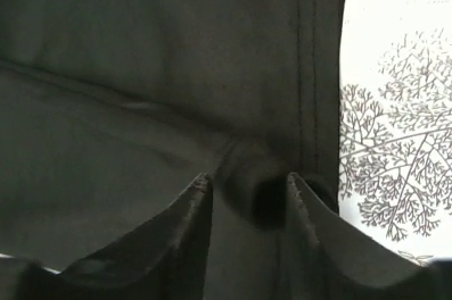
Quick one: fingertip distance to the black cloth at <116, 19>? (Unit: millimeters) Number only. 113
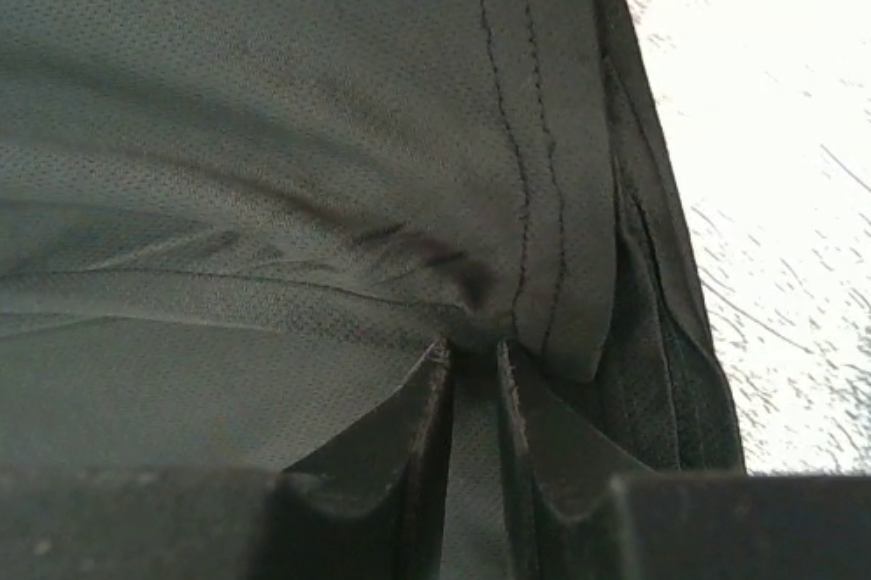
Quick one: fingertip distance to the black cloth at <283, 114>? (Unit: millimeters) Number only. 65
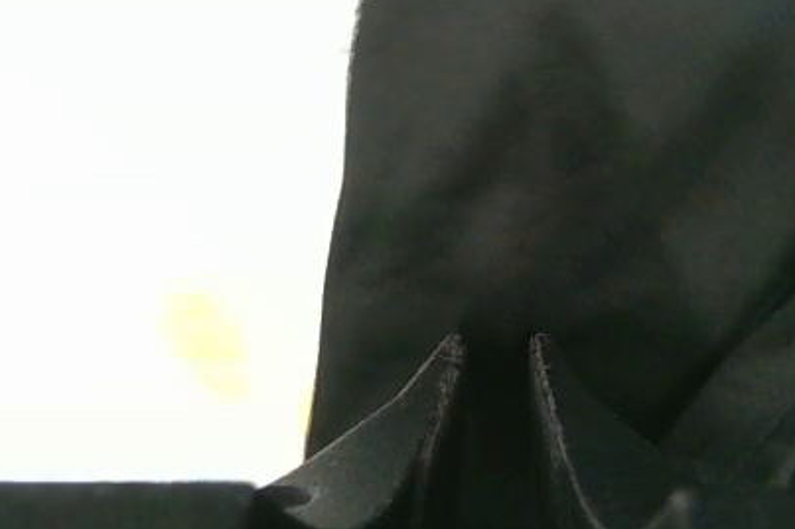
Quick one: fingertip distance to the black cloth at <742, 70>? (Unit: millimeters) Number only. 68
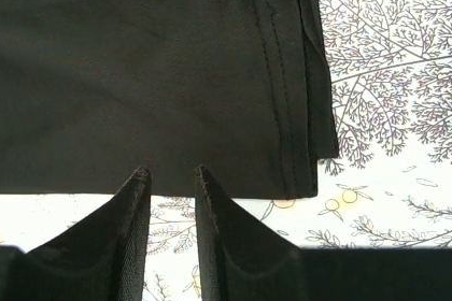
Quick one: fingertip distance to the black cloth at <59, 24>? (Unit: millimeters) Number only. 113
